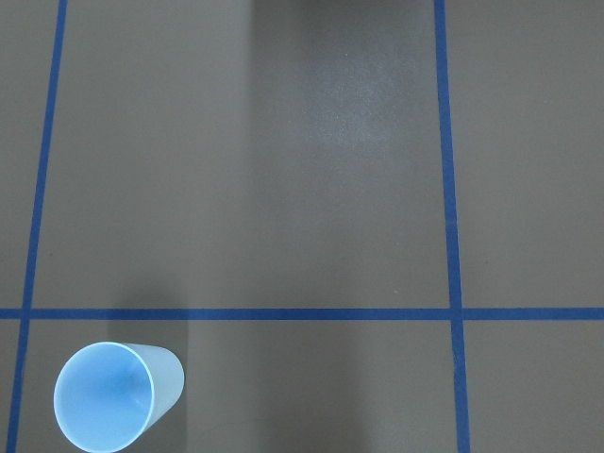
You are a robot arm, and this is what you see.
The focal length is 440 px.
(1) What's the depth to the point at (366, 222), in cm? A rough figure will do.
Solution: Estimated at 39 centimetres.
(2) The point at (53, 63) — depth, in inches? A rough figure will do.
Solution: Somewhere near 18 inches.
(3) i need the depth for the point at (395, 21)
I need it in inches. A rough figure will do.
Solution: It's about 17 inches away.
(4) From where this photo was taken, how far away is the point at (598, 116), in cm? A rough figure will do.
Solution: About 38 centimetres.
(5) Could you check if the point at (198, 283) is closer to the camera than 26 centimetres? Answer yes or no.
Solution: no
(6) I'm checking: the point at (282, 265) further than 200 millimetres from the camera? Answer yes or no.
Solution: yes
